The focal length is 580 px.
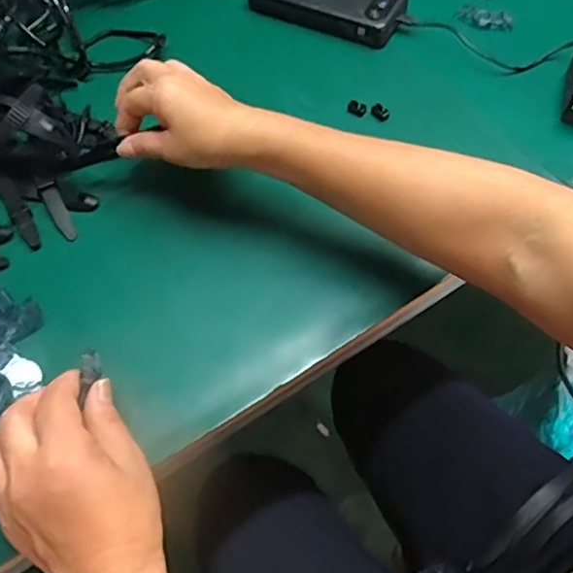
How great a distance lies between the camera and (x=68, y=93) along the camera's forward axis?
54.7 cm

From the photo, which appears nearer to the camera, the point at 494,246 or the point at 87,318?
the point at 494,246

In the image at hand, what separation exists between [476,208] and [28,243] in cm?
33.7

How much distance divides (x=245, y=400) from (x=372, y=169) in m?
0.172

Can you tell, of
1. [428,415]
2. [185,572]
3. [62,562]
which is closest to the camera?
[62,562]

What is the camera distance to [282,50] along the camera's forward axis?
589 millimetres

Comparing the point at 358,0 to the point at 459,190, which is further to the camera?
the point at 358,0

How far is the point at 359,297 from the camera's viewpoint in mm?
430

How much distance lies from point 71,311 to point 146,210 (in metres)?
0.104

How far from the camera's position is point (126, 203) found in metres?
0.481

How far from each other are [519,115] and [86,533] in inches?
19.09

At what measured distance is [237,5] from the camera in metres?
0.620

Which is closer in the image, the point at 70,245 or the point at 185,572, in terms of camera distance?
the point at 70,245

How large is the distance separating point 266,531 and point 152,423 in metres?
0.213

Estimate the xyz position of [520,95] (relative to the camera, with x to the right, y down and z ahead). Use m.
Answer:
(0.220, -0.180, 0.535)

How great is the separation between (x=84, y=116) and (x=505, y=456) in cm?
48.6

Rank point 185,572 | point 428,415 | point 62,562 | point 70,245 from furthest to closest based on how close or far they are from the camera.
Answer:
point 428,415 → point 185,572 → point 70,245 → point 62,562

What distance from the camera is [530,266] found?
32.3cm

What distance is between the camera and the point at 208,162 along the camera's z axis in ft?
1.347

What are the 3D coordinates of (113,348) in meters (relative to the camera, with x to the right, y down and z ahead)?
(-0.120, 0.042, 0.410)

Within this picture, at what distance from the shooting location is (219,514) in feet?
1.741

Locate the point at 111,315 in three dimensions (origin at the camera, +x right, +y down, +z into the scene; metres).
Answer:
(-0.127, 0.020, 0.427)

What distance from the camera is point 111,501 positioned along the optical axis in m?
0.301
